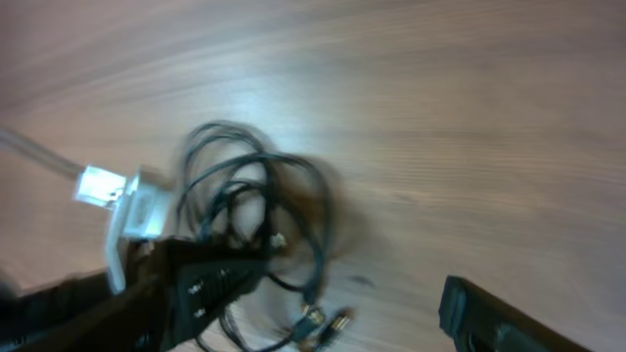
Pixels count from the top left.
Give me the depth of the surface at 528,163. I need it in m. Number only. -> 0.209
What's the camera depth reading for the surface at 439,217, in m? Number only. -> 0.236
Could you check which is nearer to the camera, the surface at 26,31 or the surface at 500,257? -> surface at 500,257
